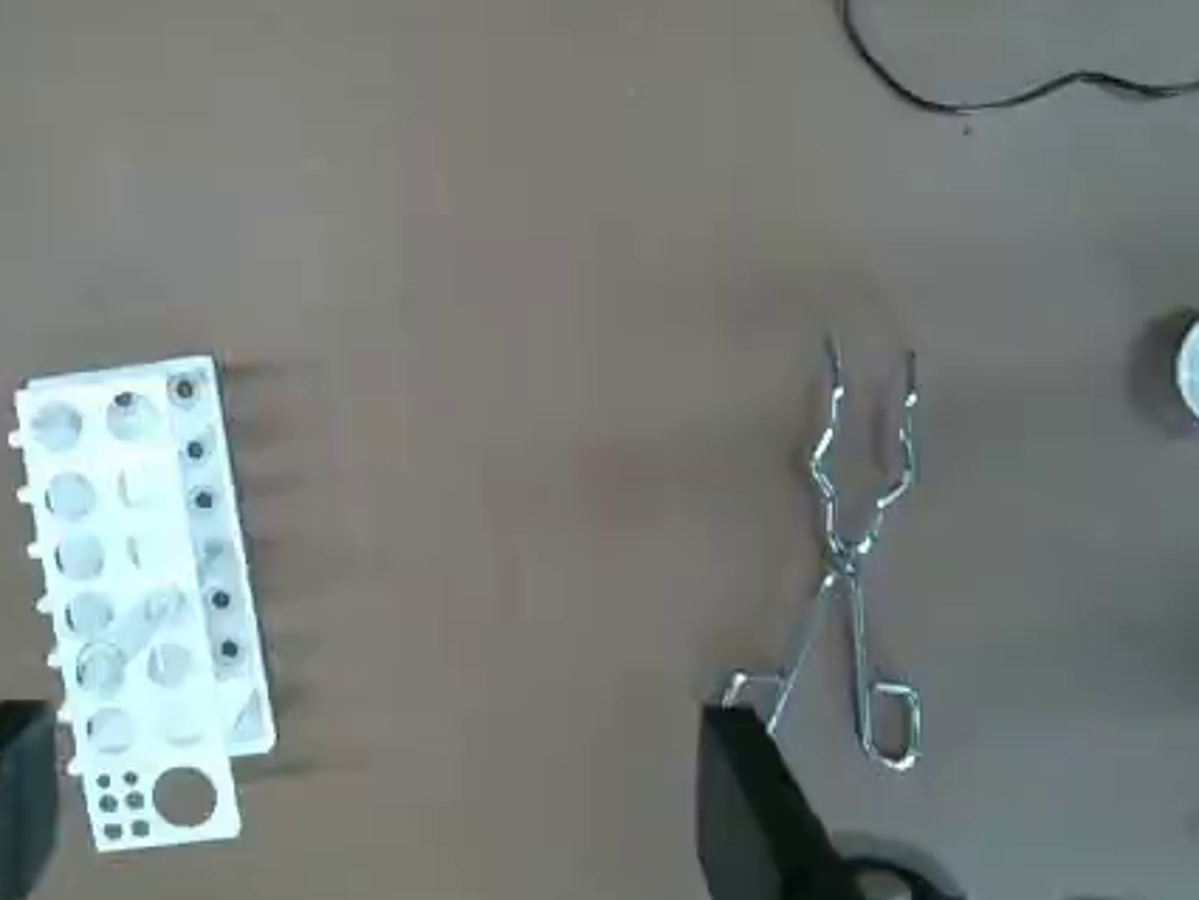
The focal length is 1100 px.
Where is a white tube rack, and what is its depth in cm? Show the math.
Position in the image: (136, 588)
Endpoints: (107, 369), (187, 842)
Size in the image = √((187 - 107)² + (842 - 369)²) = 480 px
Physical size ≈ 22.8 cm
Depth = focal length · physical size / size in the image = 1100 · 22.8 / 480 = 52.2 cm
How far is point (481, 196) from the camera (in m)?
0.576
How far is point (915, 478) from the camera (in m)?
0.582
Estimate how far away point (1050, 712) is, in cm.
59.2
